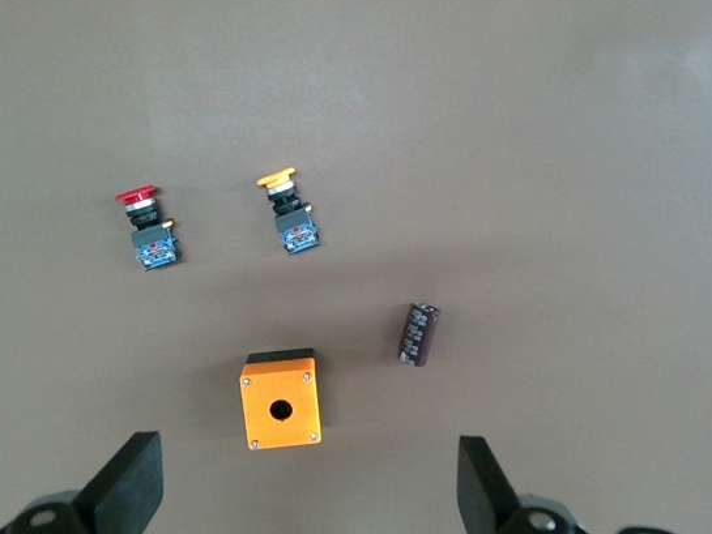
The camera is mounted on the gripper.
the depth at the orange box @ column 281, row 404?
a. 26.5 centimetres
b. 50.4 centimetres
b

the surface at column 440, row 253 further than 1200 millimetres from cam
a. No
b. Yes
a

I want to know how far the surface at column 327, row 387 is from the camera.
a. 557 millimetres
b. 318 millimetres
a

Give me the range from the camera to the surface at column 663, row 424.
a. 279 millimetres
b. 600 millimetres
b

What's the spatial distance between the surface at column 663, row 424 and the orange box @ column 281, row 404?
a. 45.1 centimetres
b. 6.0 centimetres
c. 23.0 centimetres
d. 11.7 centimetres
a

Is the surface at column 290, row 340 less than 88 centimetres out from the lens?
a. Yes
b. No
a

